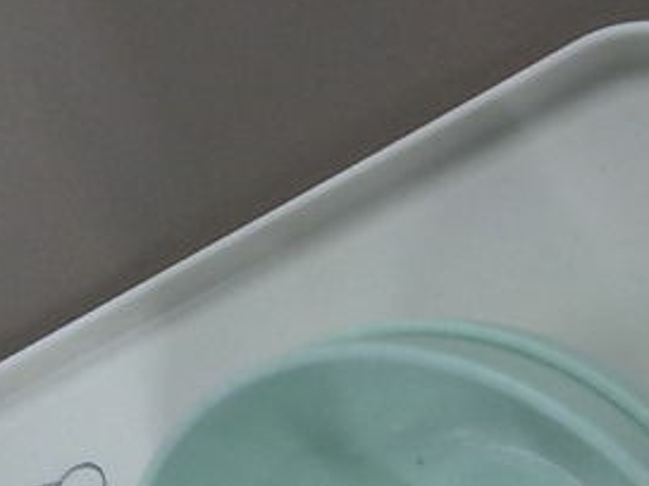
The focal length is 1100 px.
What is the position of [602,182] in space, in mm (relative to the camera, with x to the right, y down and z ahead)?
(63, -14, 246)

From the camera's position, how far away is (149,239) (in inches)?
12.26

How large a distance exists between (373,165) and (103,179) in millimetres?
87

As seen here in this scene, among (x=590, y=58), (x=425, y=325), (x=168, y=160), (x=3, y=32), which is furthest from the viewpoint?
(x=3, y=32)

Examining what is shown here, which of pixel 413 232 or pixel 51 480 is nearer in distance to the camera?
pixel 413 232

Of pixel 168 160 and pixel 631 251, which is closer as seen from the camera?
pixel 631 251

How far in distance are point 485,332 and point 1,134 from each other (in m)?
0.16

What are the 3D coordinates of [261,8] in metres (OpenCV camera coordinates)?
(-0.016, -0.060, 0.285)

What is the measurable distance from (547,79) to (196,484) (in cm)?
11.8

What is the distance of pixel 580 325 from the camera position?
0.25 m

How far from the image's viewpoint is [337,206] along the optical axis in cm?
27.7

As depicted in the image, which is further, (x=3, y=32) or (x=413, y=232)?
(x=3, y=32)

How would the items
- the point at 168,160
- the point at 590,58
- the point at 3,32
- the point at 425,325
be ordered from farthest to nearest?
1. the point at 3,32
2. the point at 168,160
3. the point at 425,325
4. the point at 590,58

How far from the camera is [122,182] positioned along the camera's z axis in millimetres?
313

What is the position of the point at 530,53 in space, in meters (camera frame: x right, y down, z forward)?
(0.048, -0.044, 0.252)

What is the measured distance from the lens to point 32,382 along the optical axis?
1.105ft

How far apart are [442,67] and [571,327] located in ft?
0.23

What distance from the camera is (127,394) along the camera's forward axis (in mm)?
321

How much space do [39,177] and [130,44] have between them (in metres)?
0.05

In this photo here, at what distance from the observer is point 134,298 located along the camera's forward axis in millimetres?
307

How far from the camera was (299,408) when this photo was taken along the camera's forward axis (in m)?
0.25

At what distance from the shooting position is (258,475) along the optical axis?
0.25 meters

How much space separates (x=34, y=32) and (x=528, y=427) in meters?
0.18
